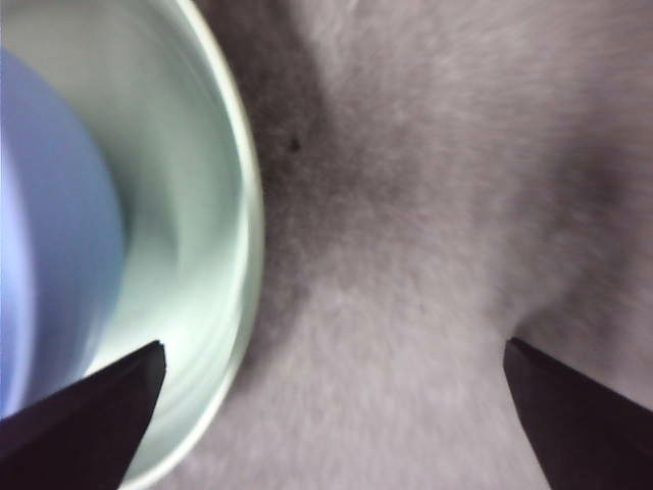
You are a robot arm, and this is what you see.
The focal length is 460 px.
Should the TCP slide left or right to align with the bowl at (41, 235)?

Left

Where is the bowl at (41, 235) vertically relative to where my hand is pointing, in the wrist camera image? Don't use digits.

Up three centimetres

